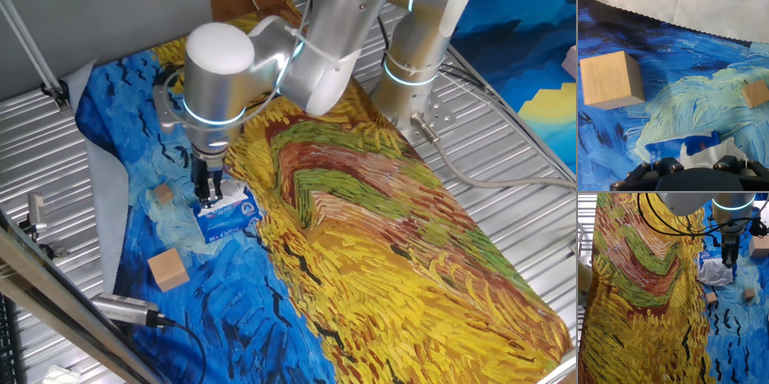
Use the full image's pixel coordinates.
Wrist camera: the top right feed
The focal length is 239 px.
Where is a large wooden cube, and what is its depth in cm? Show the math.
Position in the image: (611, 79)
Edge pixels: (582, 86), (641, 75)
Size in pixels = √((641 - 582)² + (86 - 75)²) = 60 px
Physical size ≈ 7.8 cm
Depth = focal length · physical size / size in pixels = 239 · 7.8 / 60 = 31.1 cm
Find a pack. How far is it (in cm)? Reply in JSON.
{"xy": [666, 150], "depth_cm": 29.8}
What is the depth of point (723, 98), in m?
0.341
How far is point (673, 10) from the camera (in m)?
0.353
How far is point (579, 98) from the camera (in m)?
0.350
